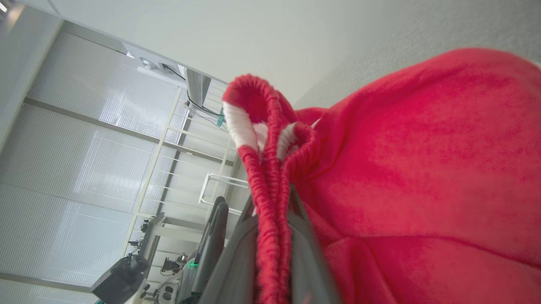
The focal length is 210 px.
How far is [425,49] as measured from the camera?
7.14 inches

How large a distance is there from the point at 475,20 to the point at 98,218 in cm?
244.9

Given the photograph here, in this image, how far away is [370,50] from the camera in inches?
10.94

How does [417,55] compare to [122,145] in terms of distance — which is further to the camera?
[122,145]

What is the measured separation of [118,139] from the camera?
6.296 ft

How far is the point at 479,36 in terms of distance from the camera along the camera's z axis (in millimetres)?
136

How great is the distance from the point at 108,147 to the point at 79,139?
9.62 inches

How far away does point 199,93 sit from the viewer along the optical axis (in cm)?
115.3

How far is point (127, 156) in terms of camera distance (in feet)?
6.30

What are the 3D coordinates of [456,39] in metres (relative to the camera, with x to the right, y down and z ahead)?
(0.148, -0.099, 0.154)

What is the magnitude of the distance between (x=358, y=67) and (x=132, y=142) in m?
2.17

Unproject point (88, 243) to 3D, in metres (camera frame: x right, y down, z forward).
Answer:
(-1.585, 0.695, 1.812)

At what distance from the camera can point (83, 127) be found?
6.037 feet

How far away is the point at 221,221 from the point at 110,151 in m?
2.17

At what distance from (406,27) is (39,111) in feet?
8.53

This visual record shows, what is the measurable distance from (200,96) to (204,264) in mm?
1152

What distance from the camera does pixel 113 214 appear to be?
189.1 cm

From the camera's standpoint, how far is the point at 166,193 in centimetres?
196.2

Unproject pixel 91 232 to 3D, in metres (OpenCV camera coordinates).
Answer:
(-1.564, 0.592, 1.815)
